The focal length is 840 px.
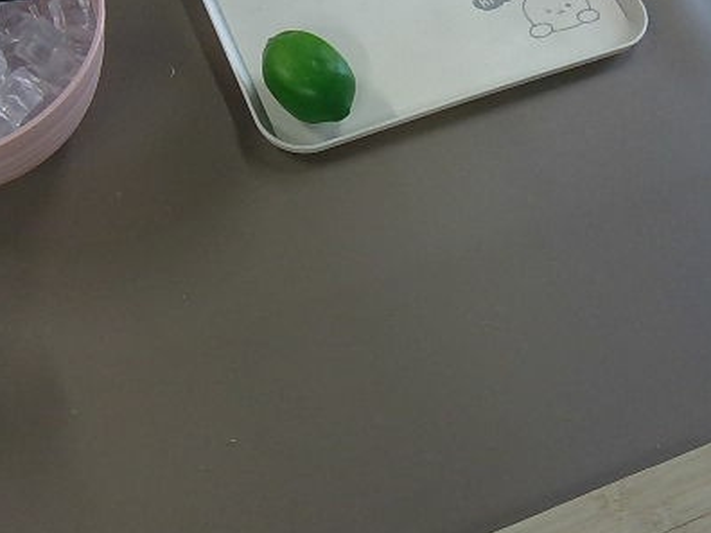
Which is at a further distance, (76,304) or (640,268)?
(640,268)

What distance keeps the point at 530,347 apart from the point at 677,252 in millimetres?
126

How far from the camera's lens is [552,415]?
50.0 cm

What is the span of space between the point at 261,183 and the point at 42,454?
20.6cm

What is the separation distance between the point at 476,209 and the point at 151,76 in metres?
0.239

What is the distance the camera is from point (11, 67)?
0.486 meters

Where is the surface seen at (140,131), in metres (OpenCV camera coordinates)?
(-0.141, -0.089, 0.553)

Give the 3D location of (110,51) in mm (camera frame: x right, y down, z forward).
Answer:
(-169, -149, 576)

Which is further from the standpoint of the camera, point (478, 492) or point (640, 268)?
point (640, 268)

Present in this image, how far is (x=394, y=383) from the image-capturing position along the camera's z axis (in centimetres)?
50.1

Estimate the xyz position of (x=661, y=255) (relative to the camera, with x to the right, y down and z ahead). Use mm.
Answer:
(203, -7, 547)

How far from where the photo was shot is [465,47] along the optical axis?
1.964ft

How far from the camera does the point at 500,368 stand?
20.03 inches

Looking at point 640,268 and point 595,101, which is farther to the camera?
point 595,101

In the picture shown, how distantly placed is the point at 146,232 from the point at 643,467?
0.332 m

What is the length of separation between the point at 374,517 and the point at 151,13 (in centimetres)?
37.5

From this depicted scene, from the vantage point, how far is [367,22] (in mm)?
601

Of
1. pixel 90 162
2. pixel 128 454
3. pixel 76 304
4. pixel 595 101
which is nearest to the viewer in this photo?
pixel 128 454

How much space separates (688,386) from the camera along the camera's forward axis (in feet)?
1.683

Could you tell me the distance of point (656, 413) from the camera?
0.505m

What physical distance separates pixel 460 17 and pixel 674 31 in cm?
16.6

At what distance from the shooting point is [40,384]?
1.591 ft

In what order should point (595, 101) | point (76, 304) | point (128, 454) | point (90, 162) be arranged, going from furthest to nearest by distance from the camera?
point (595, 101)
point (90, 162)
point (76, 304)
point (128, 454)
